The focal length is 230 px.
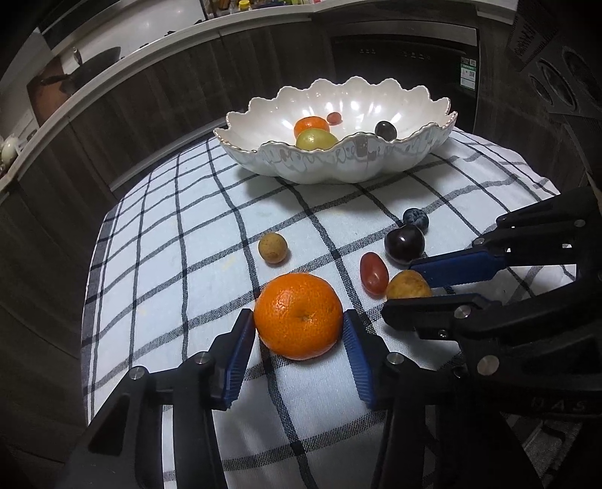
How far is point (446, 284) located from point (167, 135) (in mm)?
881

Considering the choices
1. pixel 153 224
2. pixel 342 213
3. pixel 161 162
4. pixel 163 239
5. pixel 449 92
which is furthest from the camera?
pixel 161 162

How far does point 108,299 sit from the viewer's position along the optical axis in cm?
18.2

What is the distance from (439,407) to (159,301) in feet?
0.67

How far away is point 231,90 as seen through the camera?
0.64m

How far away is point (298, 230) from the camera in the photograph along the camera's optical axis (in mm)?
192

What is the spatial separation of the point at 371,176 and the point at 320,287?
0.12m

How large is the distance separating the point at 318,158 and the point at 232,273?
4.34 inches

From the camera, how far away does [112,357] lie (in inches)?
5.51

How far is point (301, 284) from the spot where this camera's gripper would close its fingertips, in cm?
2.7

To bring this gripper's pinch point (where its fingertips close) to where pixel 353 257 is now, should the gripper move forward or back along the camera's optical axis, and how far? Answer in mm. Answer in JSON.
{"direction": "forward", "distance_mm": 33}

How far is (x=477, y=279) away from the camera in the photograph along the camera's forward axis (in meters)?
0.09

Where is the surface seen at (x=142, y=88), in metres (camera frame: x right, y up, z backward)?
(-0.511, 0.549, -0.475)

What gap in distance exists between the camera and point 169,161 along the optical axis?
0.38 metres

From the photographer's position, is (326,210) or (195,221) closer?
(326,210)

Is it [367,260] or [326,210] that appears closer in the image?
[367,260]

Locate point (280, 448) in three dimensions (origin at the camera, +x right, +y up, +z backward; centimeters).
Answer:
(-0.9, -10.3, -9.1)

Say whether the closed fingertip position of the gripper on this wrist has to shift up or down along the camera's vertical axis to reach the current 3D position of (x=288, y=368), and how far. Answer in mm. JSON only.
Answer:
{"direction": "down", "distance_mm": 30}

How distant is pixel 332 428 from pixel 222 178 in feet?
0.95

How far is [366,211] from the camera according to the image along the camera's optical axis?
0.19 metres

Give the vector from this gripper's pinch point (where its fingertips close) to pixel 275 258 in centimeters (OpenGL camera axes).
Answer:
(-1.6, 3.3, -3.6)

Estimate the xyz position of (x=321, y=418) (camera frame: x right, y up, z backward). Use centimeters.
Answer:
(1.2, -8.6, -10.0)

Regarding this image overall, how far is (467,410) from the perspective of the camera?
4.3 centimetres

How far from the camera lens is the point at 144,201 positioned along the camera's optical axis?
29.3cm

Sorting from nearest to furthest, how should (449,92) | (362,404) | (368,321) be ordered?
(362,404) < (368,321) < (449,92)

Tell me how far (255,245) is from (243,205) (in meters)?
0.06

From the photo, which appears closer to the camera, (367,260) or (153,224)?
(367,260)
